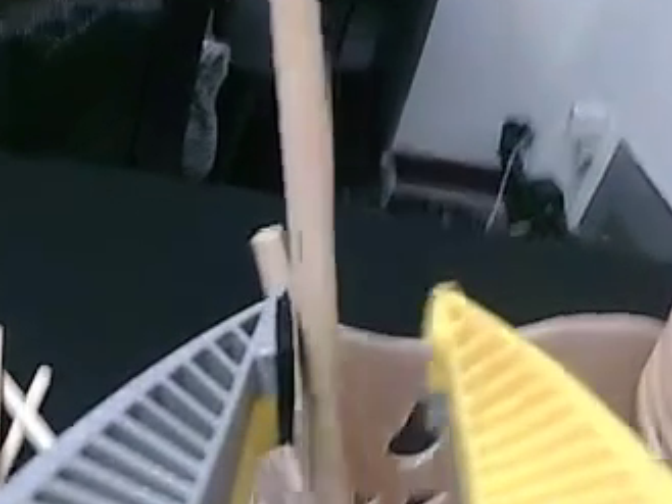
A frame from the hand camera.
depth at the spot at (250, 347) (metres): 0.118
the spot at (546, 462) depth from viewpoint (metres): 0.099
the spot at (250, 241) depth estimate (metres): 0.451
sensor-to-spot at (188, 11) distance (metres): 0.689
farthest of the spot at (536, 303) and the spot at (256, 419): spot at (536, 303)
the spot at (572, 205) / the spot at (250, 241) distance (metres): 1.168
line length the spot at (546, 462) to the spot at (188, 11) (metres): 0.638
